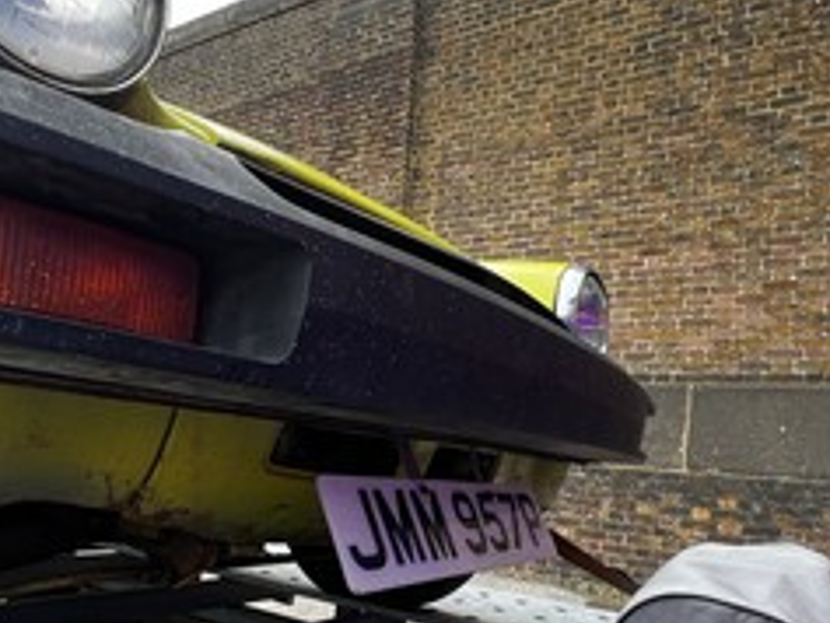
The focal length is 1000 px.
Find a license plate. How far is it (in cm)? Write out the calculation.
Pixel: (429, 530)
Endpoints: (330, 526), (551, 537)
Size in the image = sqrt((551 - 330)^2 + (537 - 526)^2) = 221 px
Actual size ≈ 34.5 cm
Distance = focal length * actual size / size in the image = 1000 * 34.5 / 221 = 156.1 cm
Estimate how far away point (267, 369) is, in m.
0.968
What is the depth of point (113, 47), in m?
0.990
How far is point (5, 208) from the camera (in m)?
0.857
